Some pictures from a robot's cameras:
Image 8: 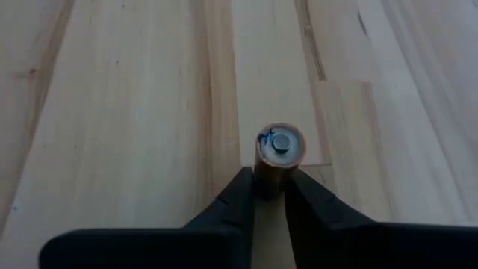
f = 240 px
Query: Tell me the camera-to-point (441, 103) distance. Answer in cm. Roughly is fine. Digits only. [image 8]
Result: 15
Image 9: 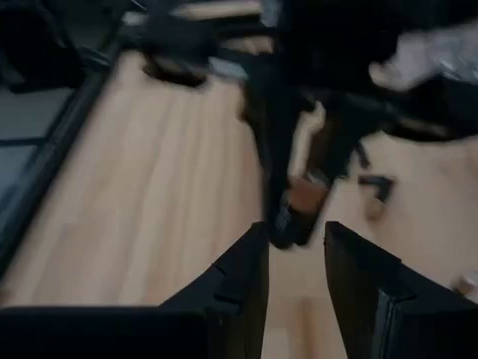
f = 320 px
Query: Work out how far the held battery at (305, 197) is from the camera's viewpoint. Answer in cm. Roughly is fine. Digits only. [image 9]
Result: 15
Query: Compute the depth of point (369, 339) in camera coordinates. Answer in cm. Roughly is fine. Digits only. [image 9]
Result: 7
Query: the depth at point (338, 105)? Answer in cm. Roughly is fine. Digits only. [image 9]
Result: 16
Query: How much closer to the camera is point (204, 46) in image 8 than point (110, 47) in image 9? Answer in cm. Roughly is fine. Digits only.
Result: 50
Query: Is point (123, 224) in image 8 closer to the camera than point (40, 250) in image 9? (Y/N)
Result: Y.
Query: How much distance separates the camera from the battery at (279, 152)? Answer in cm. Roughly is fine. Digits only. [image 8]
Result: 8
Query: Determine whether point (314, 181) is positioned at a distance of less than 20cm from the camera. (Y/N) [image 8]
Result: Y.
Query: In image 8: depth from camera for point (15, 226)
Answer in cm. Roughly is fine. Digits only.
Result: 9
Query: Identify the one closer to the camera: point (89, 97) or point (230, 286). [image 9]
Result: point (230, 286)
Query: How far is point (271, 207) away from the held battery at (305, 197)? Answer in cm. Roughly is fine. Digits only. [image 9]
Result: 2
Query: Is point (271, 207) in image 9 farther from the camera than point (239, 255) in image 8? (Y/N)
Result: Y.
